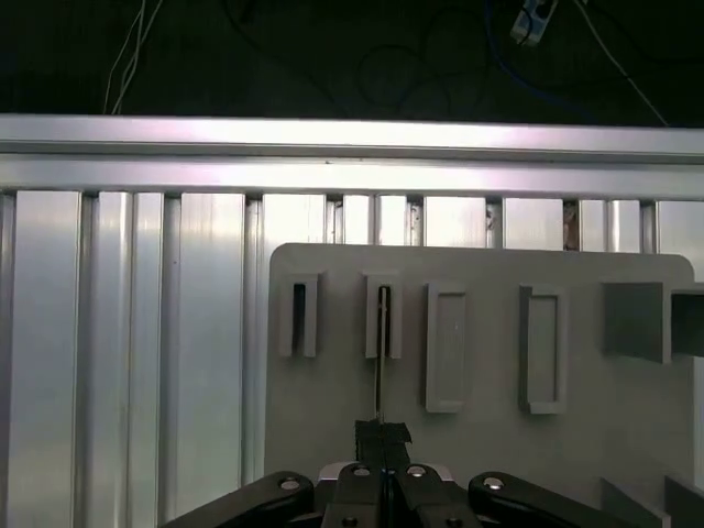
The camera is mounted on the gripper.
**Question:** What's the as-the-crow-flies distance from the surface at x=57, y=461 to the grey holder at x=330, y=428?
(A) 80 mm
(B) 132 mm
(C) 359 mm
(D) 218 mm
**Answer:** (B) 132 mm

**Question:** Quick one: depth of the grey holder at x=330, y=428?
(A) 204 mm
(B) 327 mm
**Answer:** (A) 204 mm

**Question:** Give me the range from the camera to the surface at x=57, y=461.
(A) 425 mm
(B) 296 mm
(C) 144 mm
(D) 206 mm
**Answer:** (D) 206 mm

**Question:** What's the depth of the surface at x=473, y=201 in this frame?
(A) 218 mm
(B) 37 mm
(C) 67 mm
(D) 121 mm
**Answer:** (A) 218 mm

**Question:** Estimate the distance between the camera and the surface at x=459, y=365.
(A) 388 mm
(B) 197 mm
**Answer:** (B) 197 mm

